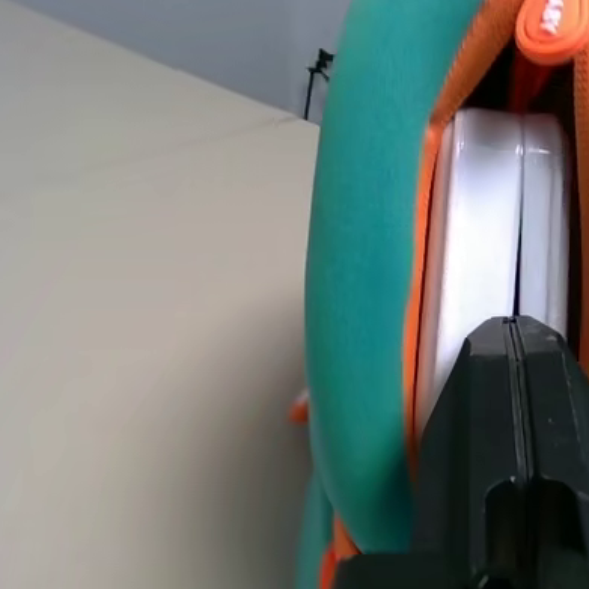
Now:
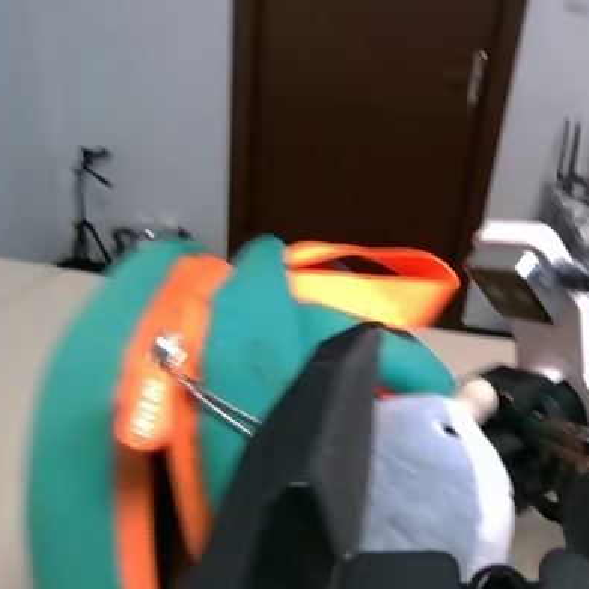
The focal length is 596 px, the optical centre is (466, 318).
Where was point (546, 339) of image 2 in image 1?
out of view
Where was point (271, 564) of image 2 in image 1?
on the gripper
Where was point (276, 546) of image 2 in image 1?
on the gripper
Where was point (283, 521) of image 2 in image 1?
on the gripper
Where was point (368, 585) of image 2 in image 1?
on the gripper
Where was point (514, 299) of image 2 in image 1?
out of view
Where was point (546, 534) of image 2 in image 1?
out of view
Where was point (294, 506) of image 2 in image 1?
on the gripper
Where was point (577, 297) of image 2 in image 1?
out of view
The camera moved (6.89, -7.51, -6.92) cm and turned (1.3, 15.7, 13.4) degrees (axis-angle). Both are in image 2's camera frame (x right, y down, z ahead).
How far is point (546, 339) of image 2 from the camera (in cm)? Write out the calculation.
In image 1: out of view, so can't triangulate
Depth ≈ 30.4 cm
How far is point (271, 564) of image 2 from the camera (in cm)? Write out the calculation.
In image 1: it moves with the camera, so can't triangulate
Depth ≈ 8.2 cm
